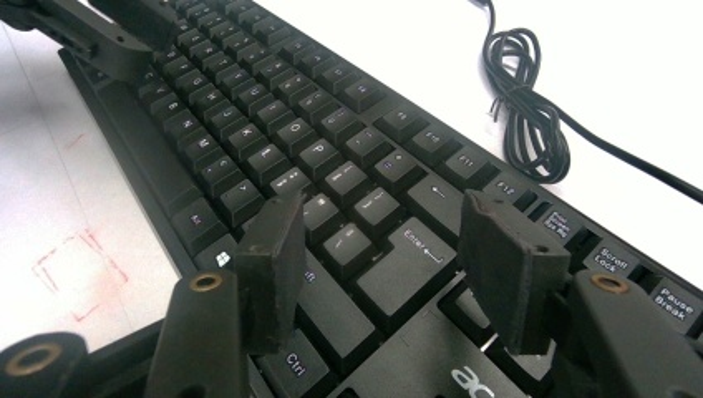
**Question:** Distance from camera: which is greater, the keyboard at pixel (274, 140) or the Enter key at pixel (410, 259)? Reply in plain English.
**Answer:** Of the keyboard at pixel (274, 140) and the Enter key at pixel (410, 259), the camera is farther from the keyboard.

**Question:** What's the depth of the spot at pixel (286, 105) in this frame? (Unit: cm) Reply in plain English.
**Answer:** The spot at pixel (286, 105) has a depth from the camera of 18.5cm.

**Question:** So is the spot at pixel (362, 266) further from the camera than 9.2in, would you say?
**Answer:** No.

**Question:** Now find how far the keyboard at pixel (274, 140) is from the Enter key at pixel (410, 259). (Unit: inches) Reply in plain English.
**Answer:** Going straight from the Enter key at pixel (410, 259) to the keyboard at pixel (274, 140) covers 3.4in.

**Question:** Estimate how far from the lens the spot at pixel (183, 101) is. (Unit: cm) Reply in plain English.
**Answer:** Relative to the camera, the spot at pixel (183, 101) sits at a depth of 19.9cm.

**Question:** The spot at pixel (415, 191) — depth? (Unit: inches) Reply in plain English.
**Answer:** The estimated depth of the spot at pixel (415, 191) from the camera is 5.5in.

